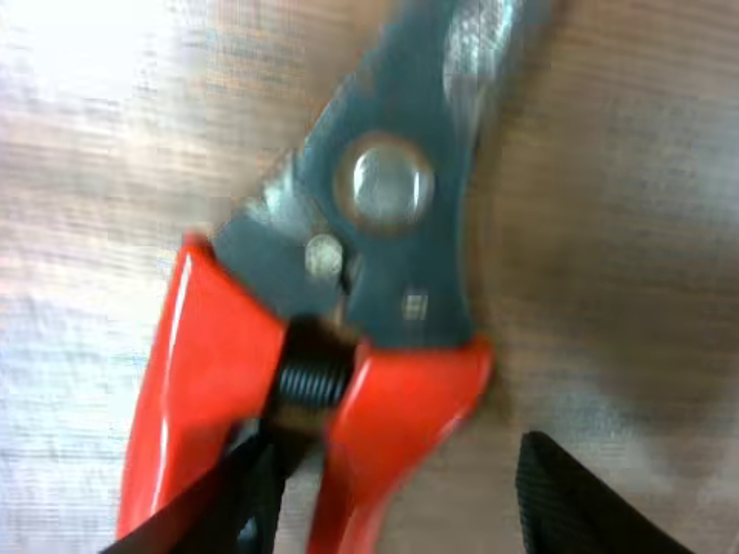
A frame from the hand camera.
Operator: For alignment with the pliers seen at (x=379, y=170), how much vertical motion in the tool frame does the gripper need in centimeters?
Robot: up: 5.4 centimeters
Operator: Which way is the pliers seen at (x=379, y=170) from the fingertips, left or right, and how far in centimeters?
Robot: left: 0.3 centimeters
Operator: In this picture, how far from the camera is the pliers seen at (x=379, y=170) in centimeters?
Robot: approximately 7.3 centimeters
